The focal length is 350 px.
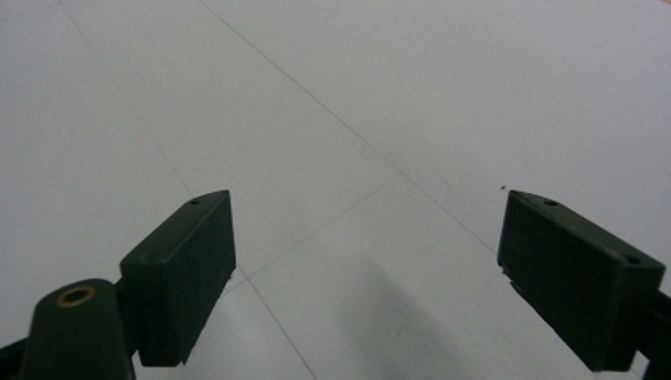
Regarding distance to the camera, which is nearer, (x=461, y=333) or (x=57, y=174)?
(x=461, y=333)

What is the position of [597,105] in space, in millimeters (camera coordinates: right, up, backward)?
(165, 53, -214)

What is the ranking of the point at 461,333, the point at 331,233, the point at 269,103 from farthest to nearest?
the point at 269,103, the point at 331,233, the point at 461,333

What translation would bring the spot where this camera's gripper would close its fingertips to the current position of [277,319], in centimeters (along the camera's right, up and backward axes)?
(-3.2, -4.6, -2.7)

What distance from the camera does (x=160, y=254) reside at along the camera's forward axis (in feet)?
0.22

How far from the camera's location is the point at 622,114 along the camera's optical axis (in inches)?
8.23

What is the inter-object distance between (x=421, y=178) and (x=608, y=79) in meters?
0.16

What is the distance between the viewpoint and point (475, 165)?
0.19 m

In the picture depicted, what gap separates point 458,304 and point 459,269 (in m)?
0.02

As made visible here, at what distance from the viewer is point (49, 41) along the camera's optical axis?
0.25 metres

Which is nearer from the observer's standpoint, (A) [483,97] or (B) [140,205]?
(B) [140,205]

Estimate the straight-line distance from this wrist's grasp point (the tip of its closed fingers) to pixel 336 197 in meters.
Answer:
0.06

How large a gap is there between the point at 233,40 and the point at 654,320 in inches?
10.57

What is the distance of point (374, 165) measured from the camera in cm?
18.6

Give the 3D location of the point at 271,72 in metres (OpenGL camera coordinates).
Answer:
(-0.043, 0.079, -0.232)

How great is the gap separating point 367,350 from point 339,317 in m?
0.02

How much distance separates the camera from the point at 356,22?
0.27 meters

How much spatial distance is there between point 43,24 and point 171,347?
31.5 centimetres

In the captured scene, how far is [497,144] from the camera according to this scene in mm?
195

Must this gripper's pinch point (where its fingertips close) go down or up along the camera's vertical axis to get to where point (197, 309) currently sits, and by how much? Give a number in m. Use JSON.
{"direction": "down", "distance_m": 0.021}

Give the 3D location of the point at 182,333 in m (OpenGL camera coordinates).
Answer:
(-0.031, -0.030, -0.071)

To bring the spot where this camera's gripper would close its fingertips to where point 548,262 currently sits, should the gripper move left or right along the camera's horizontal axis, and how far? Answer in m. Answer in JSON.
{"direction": "right", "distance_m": 0.040}

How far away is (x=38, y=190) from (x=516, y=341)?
0.23 m

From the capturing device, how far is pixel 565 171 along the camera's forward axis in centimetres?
18.3

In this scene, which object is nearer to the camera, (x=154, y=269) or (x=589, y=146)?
(x=154, y=269)

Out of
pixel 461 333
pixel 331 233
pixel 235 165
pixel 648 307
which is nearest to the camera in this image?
pixel 648 307

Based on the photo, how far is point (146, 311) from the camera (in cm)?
6.7
